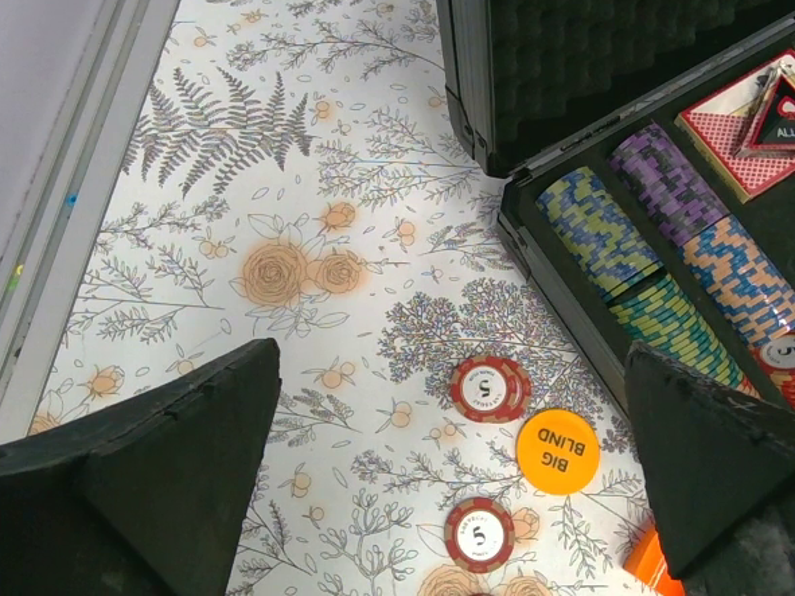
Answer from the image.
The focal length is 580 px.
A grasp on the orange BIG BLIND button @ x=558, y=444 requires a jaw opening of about 0.048 meters.
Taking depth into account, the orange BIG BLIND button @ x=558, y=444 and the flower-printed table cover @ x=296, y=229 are 0.213 meters apart.
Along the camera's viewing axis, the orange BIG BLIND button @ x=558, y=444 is 0.338 meters out.
